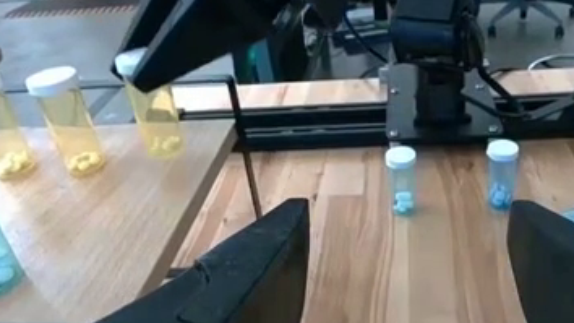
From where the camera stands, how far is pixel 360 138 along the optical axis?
1.925ft

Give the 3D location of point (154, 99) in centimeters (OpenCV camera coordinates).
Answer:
(-7.5, -3.6, 31.8)

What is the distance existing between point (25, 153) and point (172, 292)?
1.050ft

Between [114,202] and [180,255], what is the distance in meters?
0.19

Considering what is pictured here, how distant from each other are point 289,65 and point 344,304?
5.767 ft

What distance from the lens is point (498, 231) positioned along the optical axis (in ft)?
1.43

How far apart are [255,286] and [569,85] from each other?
66.5cm

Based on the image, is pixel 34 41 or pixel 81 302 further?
pixel 34 41

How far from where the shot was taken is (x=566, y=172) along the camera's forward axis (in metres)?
0.49

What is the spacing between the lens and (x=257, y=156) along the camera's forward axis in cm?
61.1

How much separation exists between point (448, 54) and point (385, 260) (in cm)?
22.1

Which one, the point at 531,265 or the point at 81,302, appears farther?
the point at 81,302

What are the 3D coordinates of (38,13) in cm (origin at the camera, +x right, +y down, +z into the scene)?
(-189.1, -114.5, 432.7)

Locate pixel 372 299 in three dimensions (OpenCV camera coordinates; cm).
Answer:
(6.6, 10.6, 40.3)

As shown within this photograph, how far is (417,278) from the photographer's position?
1.349 ft

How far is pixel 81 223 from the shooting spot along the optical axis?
29.8 cm

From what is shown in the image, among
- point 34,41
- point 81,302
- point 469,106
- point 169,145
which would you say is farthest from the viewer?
point 34,41

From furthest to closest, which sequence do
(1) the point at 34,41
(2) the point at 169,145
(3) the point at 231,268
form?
(1) the point at 34,41 → (2) the point at 169,145 → (3) the point at 231,268

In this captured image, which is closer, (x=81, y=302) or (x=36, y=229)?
(x=81, y=302)

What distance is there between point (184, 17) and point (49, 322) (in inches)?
6.09

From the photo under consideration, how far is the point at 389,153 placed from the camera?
461 millimetres

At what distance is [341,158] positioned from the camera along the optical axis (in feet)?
1.90

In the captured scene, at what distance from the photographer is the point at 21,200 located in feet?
1.07
